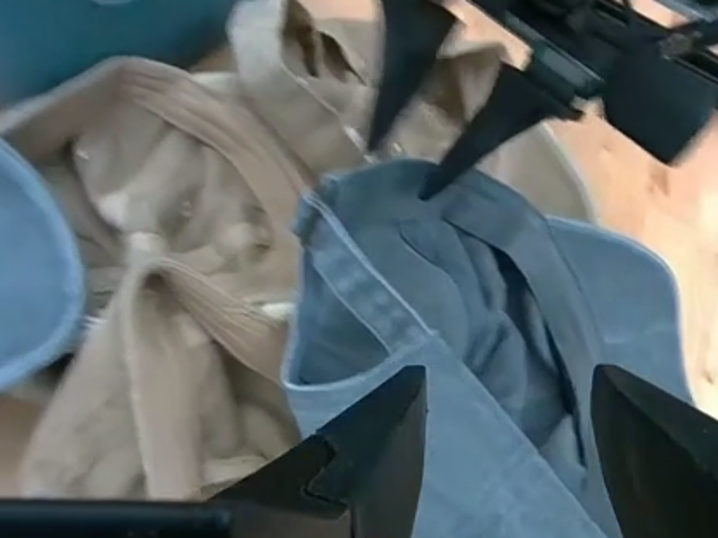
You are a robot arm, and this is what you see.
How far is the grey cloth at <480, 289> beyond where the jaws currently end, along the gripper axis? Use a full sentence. To be level with the grey cloth at <480, 289>, the gripper must still advance 15.7 cm.
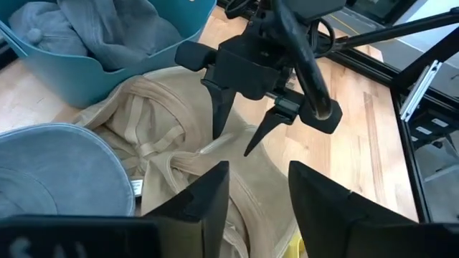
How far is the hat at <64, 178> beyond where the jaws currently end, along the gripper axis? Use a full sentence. To be level with the hat at <64, 178>, the gripper must still advance 11.0 cm.
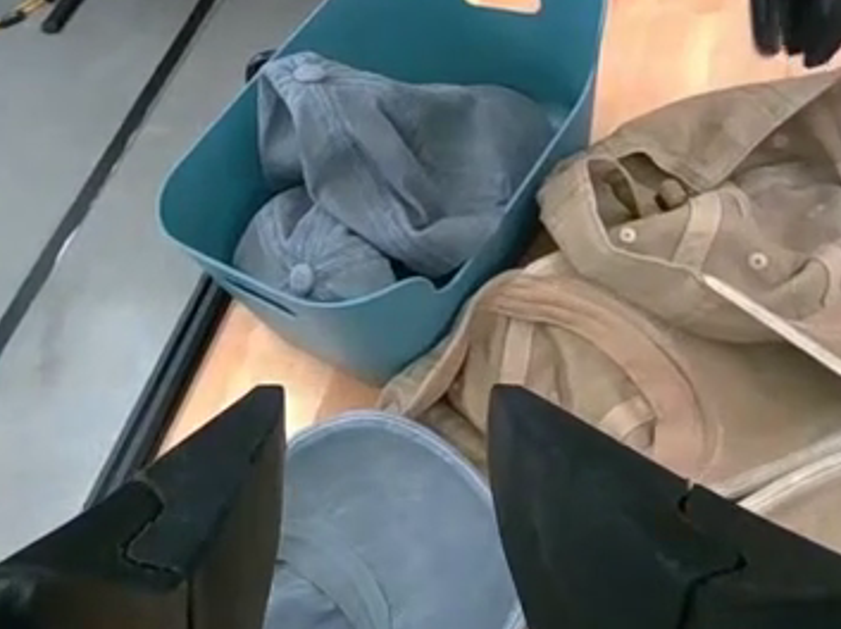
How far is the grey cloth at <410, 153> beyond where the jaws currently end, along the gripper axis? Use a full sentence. To be level with the grey cloth at <410, 153>, the gripper must still advance 32.8 cm.
